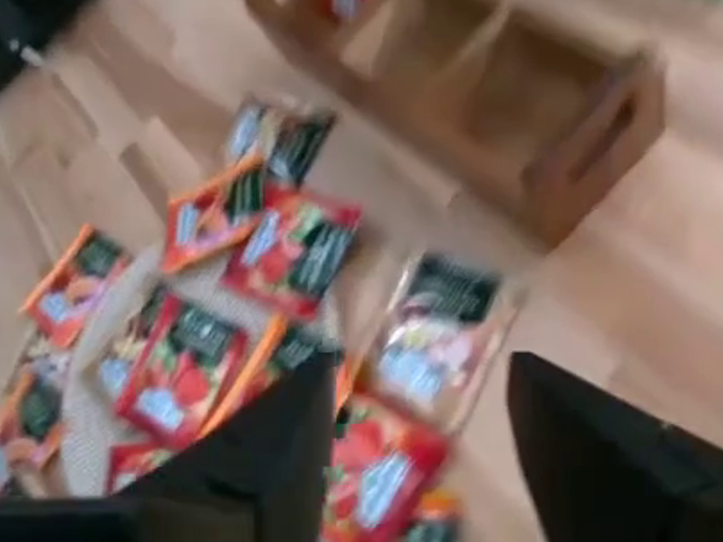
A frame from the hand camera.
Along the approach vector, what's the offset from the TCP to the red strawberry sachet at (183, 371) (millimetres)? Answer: 182 mm
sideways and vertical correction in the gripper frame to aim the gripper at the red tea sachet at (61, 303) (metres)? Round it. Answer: left 0.23 m, down 0.10 m
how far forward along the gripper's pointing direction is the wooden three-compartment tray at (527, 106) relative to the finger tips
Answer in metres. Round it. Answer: 0.21 m
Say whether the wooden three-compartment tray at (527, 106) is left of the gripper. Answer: no
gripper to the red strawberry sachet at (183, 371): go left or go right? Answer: left
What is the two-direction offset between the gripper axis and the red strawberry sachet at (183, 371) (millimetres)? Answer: left 116 mm, down 105 mm
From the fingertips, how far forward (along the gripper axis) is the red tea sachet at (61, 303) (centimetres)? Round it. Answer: 27 cm
